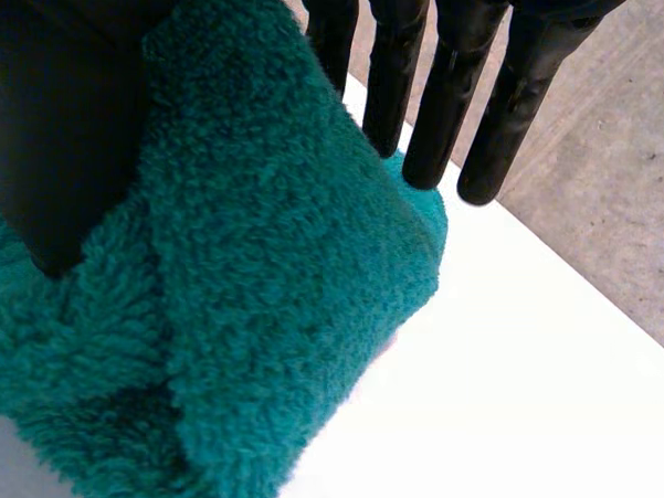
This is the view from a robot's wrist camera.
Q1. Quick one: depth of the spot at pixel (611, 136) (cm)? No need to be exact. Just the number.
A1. 52

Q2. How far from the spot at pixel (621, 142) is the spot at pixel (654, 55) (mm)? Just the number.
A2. 99

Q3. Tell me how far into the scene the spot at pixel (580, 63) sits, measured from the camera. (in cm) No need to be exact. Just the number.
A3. 54

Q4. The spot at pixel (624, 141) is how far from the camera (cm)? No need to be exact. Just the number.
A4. 52

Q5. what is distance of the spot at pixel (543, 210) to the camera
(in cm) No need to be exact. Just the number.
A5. 57

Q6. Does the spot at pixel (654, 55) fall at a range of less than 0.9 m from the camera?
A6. yes

